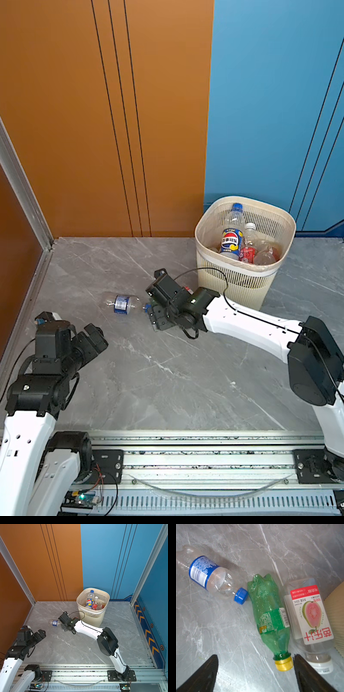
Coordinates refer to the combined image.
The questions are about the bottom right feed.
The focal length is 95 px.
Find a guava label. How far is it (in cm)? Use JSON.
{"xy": [312, 617], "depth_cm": 16.3}
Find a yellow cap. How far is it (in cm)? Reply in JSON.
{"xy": [284, 664], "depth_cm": 15.3}
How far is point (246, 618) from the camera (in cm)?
21.3
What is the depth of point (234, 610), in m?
0.217
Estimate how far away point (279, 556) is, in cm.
24.2
